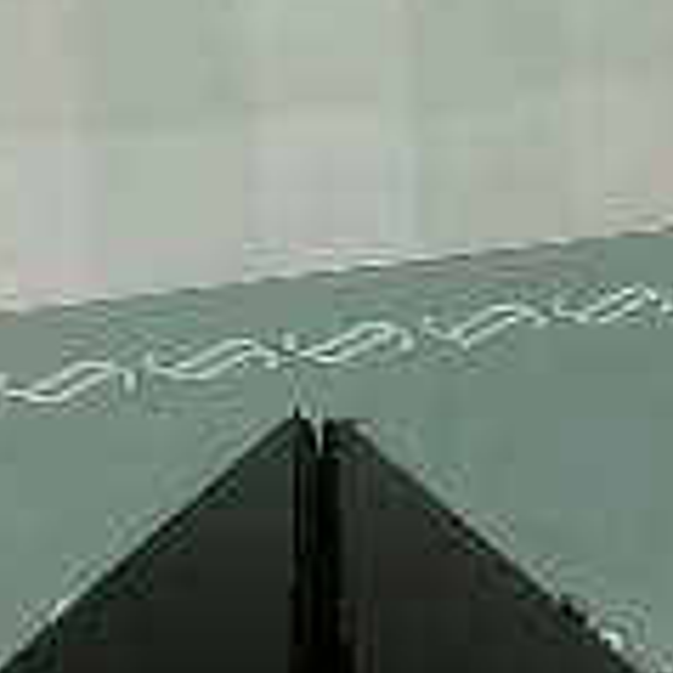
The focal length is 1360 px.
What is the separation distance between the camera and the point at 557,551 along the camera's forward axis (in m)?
0.369

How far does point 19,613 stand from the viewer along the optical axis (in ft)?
1.123

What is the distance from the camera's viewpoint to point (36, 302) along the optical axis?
12.81 inches

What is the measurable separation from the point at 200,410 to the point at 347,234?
5.7cm

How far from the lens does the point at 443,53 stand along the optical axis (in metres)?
0.332

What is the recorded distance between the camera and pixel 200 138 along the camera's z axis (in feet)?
1.066

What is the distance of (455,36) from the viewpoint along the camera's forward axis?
332 mm

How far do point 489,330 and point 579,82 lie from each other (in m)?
0.067

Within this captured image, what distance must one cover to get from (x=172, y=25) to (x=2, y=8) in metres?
0.039

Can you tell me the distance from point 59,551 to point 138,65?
0.399 ft

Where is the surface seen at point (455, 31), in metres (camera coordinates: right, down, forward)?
(0.029, -0.075, 0.332)

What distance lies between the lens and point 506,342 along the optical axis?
352mm

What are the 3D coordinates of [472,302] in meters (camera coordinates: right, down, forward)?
(0.035, -0.009, 0.348)

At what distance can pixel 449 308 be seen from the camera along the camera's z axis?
13.68 inches

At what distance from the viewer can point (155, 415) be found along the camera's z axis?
338 mm

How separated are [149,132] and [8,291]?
51 mm

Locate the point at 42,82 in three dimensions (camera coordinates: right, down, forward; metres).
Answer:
(-0.069, -0.059, 0.314)

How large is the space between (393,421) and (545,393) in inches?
1.64
